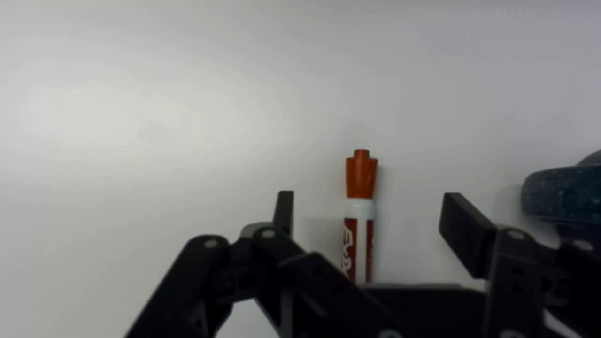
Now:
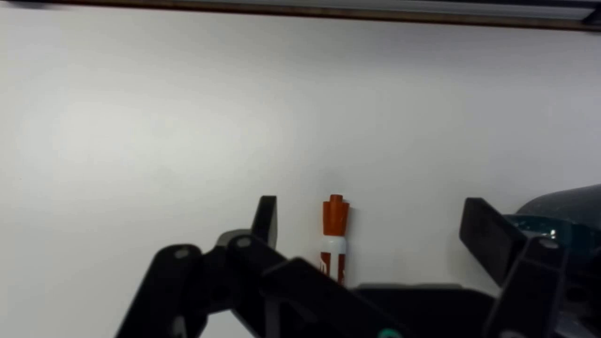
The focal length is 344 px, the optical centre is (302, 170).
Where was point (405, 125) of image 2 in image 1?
[443, 66]
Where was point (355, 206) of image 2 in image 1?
[384, 163]
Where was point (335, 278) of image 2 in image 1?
[363, 248]
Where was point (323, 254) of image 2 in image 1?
[347, 221]
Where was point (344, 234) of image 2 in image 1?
[372, 197]
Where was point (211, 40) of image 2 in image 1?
out of view
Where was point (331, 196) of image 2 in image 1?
[356, 151]
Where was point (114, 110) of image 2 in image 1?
[89, 50]
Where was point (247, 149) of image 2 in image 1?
[253, 97]
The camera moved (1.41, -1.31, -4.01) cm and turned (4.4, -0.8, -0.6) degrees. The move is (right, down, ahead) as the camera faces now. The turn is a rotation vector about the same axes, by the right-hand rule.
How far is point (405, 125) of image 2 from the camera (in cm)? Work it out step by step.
In image 1: (443, 66)
Lens distortion: small
With the camera's turn undone = (443, 66) rotated by (-4.4, 0.8, 0.6) degrees = (447, 95)
Disparity in x = 447 - 405 = 42 px
Pixels from centre = 447 - 302 = 145 px
Depth = (focal length × move right - pixels from centre × move ahead) / disparity = (344 × 1.41 - 145 × (-4.01)) / 42 = (485.04 - (-581.45)) / 42 = 1066.49 / 42 = 25.4 cm
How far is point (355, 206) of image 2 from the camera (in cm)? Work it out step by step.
In image 1: (384, 163)
Lens distortion: small
With the camera's turn undone = (384, 163) rotated by (-4.4, 0.8, 0.6) degrees = (389, 190)
Disparity in x = 389 - 355 = 34 px
Pixels from centre = 389 - 302 = 87 px
Depth = (focal length × move right - pixels from centre × move ahead) / disparity = (344 × 1.41 - 87 × (-4.01)) / 34 = (485.04 - (-348.87)) / 34 = 833.91 / 34 = 24.5 cm
